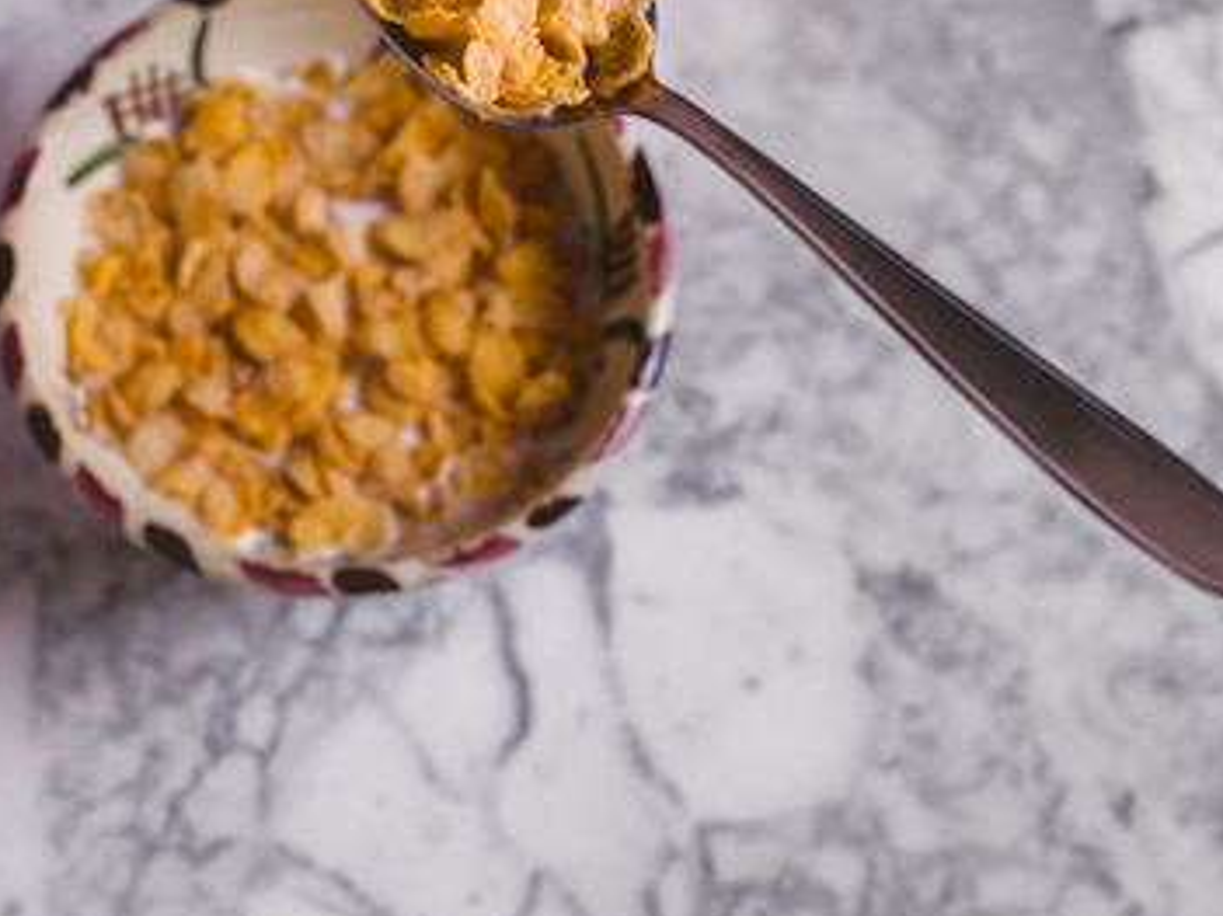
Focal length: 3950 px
- Depth estimate for the spot at pixel <980, 475>, please. In centimetres, please. Answer in JSON.
- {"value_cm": 80.3}
- Using depth, how far is the bowl at <151, 109> from the spot at pixel <29, 350>? In centimetres, please. Answer in JSON.
- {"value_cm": 6.1}
- The bowl at <151, 109> closer than 200 cm to the lens? Answer in JSON.
- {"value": true}
